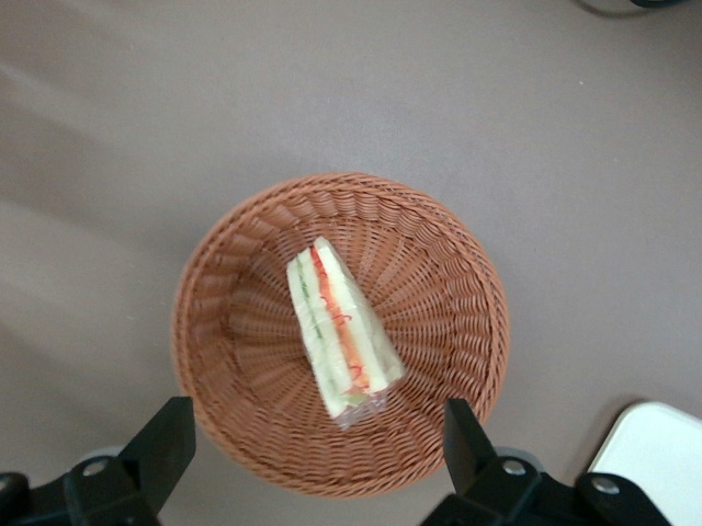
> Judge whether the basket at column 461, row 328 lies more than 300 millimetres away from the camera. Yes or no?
Yes.
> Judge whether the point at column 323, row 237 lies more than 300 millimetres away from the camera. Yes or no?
Yes.
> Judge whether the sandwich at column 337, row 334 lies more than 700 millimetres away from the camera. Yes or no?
No.
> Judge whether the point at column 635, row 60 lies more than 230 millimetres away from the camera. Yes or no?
Yes.
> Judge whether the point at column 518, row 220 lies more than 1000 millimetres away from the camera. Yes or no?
No.
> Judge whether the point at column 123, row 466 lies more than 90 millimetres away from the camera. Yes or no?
Yes.
